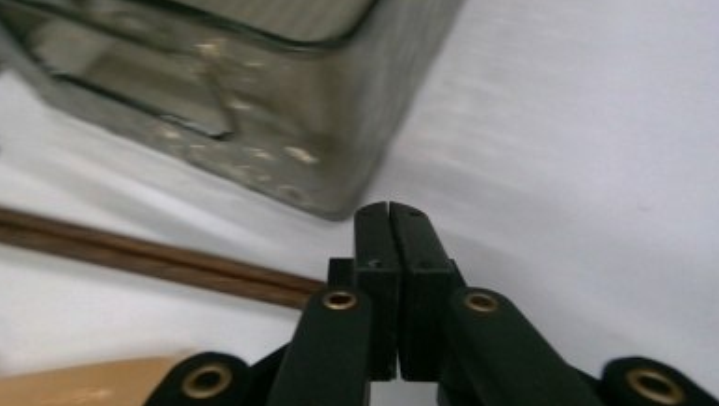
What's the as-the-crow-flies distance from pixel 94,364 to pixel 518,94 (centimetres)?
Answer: 18.2 cm
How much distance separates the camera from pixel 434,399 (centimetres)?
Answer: 11.5 cm
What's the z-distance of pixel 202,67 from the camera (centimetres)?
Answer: 9.7 cm
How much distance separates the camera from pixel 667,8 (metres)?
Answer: 0.189 m
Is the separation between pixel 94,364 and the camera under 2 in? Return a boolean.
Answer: false
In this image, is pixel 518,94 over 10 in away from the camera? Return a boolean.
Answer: false
